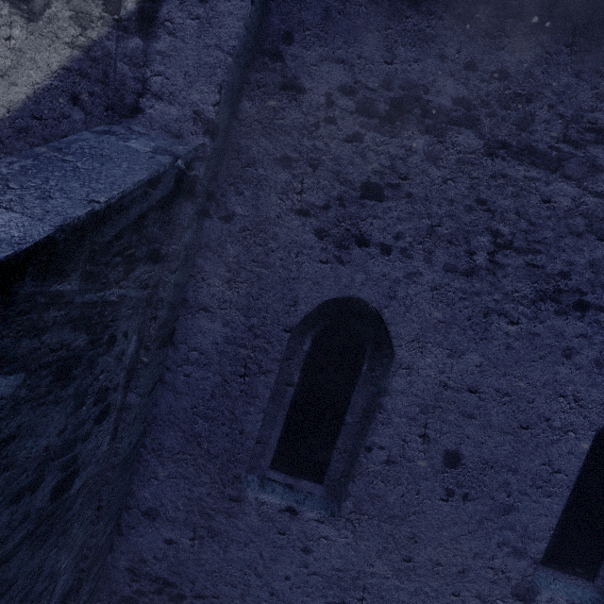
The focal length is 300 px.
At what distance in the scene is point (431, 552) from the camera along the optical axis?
9.58ft

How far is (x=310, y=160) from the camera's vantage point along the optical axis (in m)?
2.70

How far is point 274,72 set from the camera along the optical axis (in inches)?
105

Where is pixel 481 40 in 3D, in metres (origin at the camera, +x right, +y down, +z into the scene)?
(1.51, -2.21, 2.54)

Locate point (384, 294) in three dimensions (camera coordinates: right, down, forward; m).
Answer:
(0.75, -0.06, 2.76)

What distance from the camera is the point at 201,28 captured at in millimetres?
2332

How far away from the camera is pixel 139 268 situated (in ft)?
7.05

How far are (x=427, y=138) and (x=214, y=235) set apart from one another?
2071 millimetres

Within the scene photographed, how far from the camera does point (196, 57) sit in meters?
2.35

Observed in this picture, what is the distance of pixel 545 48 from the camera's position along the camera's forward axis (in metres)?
2.52

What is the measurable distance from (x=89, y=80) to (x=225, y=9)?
1.21 meters

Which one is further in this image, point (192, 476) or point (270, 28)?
point (192, 476)

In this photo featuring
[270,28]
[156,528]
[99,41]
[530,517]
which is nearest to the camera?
[99,41]

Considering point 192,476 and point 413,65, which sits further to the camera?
point 192,476

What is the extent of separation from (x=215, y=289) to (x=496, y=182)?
2677mm

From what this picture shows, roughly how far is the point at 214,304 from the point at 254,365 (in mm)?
693

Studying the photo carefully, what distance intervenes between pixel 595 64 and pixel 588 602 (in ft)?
16.0

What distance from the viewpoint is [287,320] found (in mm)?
2826

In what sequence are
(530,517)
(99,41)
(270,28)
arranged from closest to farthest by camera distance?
(99,41) → (270,28) → (530,517)

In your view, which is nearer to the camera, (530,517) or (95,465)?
(95,465)

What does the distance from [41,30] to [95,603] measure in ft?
17.7

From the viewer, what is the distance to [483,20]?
8.30 ft

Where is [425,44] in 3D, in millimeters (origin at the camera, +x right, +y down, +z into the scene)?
(1049, -2190, 2572)
